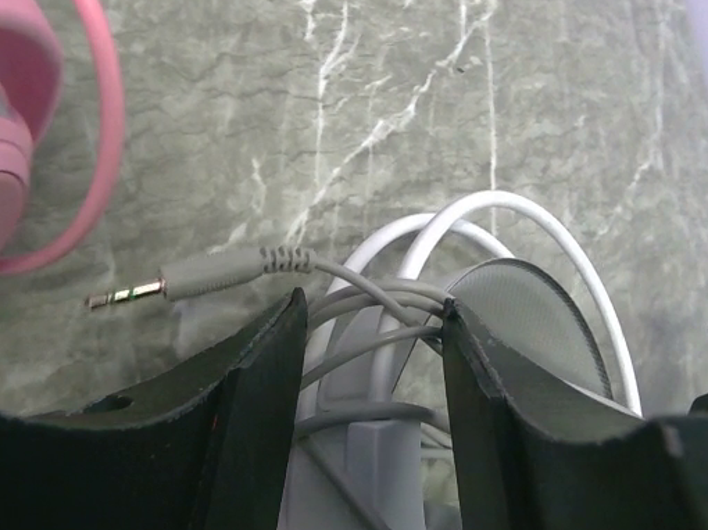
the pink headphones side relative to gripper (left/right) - Left
